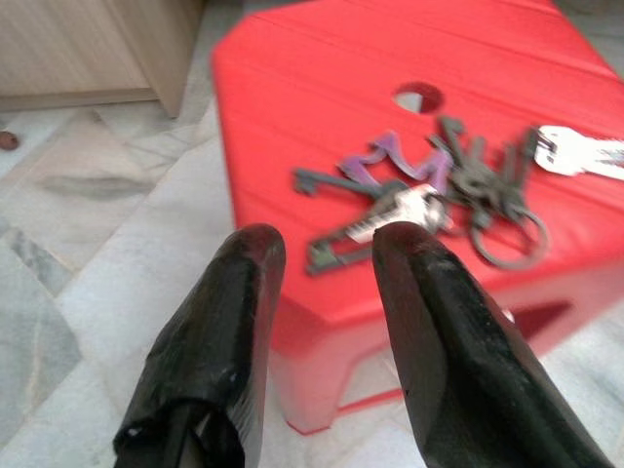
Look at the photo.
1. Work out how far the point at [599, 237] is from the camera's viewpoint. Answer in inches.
8.0
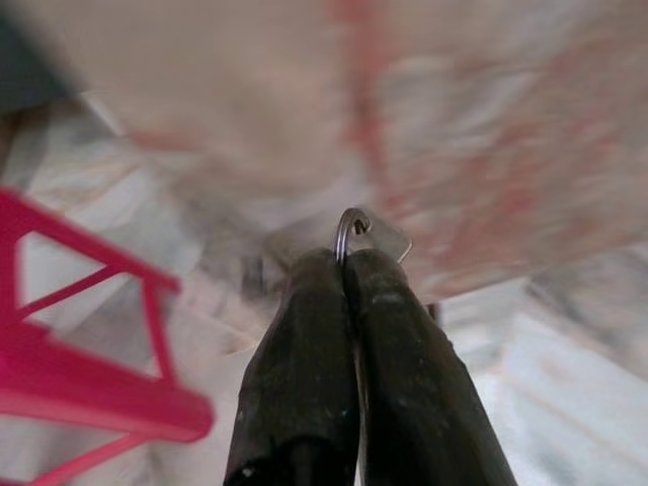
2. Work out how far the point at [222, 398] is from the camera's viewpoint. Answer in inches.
30.3
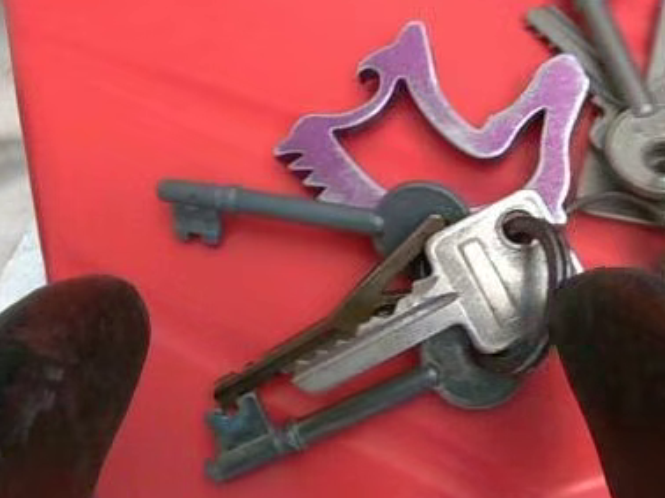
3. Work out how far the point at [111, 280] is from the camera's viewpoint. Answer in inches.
3.7
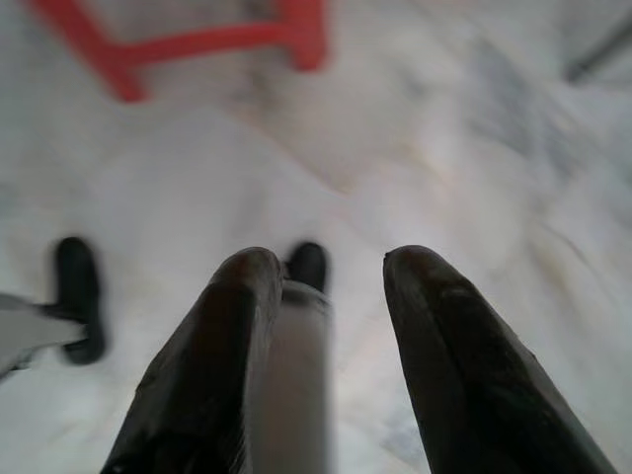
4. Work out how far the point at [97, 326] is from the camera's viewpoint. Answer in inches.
23.9
